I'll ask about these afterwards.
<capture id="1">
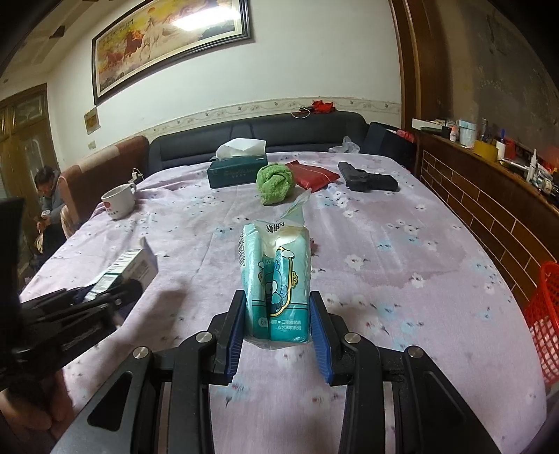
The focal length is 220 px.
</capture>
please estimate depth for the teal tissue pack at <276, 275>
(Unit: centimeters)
~10.6 centimetres
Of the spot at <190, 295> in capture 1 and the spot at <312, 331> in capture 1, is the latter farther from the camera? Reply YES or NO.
NO
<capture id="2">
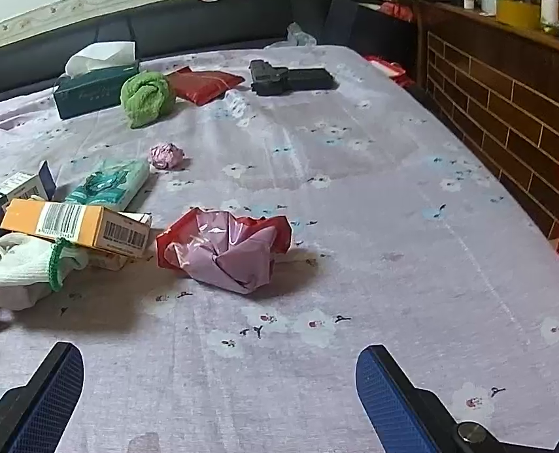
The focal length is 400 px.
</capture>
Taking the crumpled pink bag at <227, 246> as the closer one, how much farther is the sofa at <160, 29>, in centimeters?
~121.2 centimetres
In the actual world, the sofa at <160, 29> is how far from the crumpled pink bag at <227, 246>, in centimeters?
~151.9 centimetres
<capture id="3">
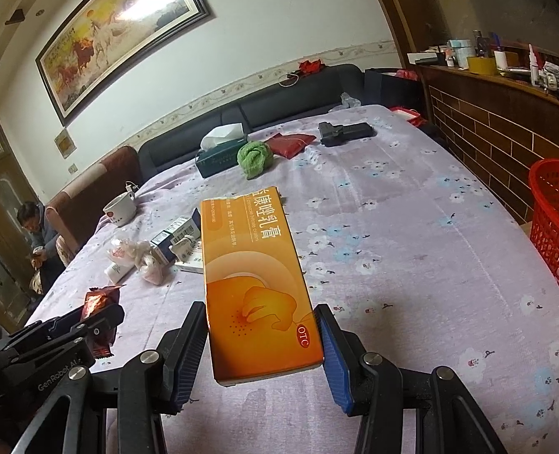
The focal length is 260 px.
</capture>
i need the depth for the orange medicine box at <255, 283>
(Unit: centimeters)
~11.2 centimetres
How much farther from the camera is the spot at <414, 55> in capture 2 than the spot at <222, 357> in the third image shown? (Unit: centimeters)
122.4 centimetres
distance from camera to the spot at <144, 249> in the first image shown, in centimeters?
~18.4 centimetres
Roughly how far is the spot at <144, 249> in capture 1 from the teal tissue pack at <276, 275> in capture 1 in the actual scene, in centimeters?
~15.1 centimetres
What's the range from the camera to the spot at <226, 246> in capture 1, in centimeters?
~29.0 centimetres
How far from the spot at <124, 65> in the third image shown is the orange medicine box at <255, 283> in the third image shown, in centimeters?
~232.2 centimetres
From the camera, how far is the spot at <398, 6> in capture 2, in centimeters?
~126.4 centimetres
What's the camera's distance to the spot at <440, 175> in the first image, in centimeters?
~75.6 centimetres
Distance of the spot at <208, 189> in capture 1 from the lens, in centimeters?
~48.1 centimetres
